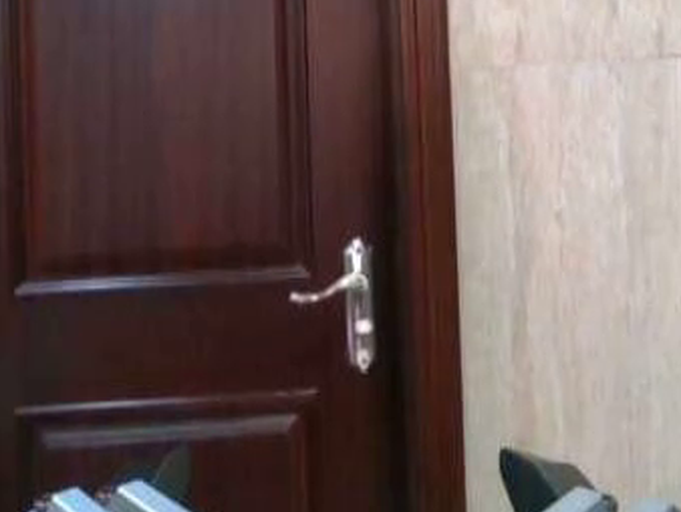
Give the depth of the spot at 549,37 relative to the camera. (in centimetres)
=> 90.1 centimetres.
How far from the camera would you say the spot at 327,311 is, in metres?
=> 0.955 metres.
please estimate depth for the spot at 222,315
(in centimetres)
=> 94.8 centimetres.
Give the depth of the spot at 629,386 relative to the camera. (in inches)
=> 35.5 inches.
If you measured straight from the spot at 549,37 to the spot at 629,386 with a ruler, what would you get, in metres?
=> 0.368 metres.
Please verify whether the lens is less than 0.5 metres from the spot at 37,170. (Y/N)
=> N.
